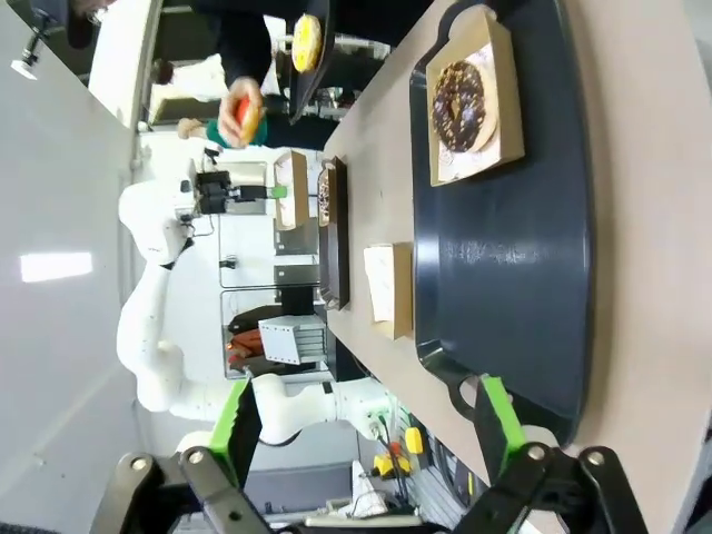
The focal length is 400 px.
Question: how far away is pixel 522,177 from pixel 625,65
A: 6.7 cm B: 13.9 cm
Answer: B

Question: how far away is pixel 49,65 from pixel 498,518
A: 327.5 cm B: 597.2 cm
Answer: A

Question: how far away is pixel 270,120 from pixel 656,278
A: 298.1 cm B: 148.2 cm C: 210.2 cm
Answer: A

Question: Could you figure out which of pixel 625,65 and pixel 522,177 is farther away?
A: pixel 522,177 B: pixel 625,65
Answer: A

